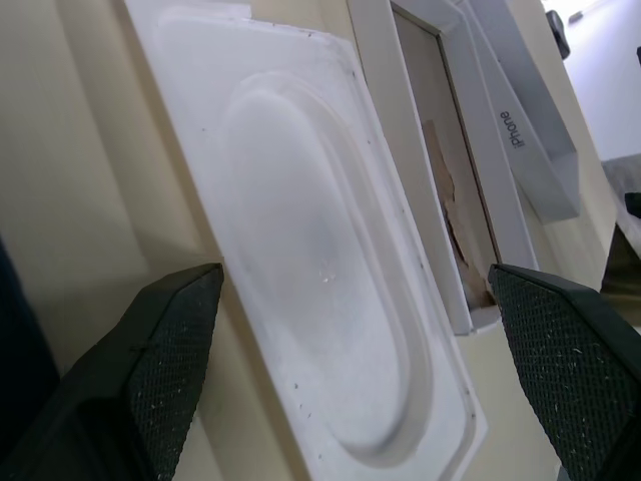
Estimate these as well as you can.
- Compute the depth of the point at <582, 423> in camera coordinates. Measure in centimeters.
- around 6.5 cm
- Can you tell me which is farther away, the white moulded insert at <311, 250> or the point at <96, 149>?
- the white moulded insert at <311, 250>
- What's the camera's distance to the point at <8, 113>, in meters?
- around 0.080 m
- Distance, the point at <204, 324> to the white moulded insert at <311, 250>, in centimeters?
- around 4.8 cm
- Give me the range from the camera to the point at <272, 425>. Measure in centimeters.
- around 9.8 cm
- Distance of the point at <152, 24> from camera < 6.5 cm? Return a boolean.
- false
